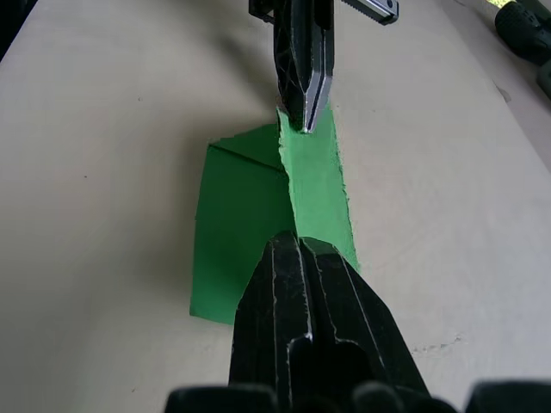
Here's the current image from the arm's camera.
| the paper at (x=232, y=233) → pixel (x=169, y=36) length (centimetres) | 12.6 |
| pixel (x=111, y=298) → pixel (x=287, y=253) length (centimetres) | 6.2 |
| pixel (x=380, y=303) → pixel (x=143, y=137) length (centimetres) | 11.9 |
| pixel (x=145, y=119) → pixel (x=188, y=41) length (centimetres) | 7.2 |
